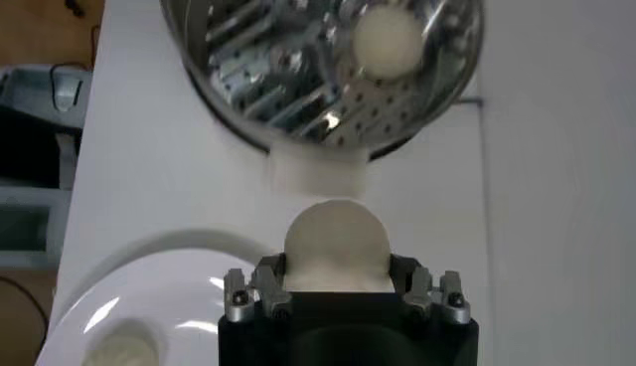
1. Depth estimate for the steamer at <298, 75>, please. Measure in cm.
34.5
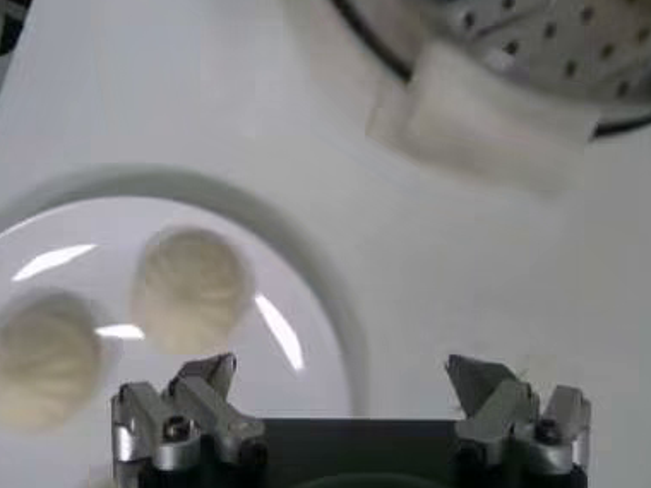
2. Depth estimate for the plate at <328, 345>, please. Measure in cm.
41.4
